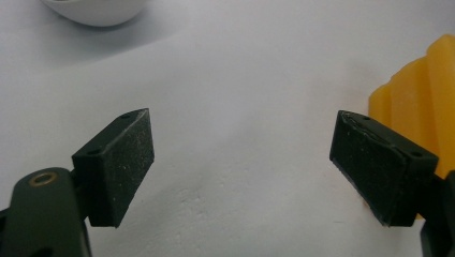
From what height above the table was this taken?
The camera is at 0.143 meters.
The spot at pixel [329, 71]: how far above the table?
Its height is 0.000 meters.
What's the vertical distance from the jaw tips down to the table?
The tips are 0.054 meters up.
